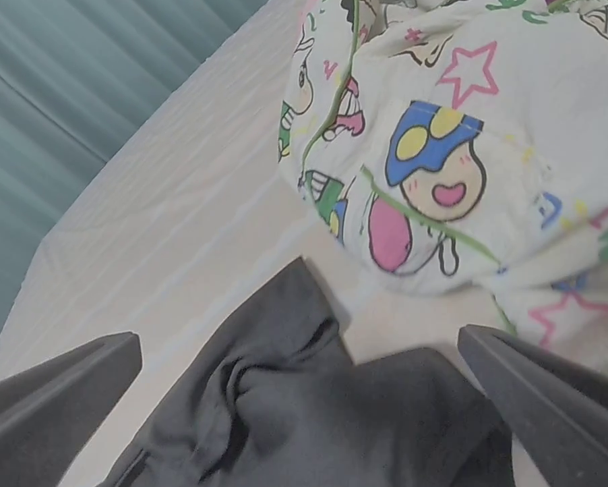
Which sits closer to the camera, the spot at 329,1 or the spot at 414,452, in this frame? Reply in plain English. The spot at 414,452, it seems.
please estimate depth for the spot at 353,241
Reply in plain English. That's 149 mm.
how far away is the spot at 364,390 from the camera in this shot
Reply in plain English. The spot at 364,390 sits about 139 mm away.
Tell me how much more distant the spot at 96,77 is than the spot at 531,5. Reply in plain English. 1038 mm farther.
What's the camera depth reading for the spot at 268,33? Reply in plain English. Maybe 631 mm.
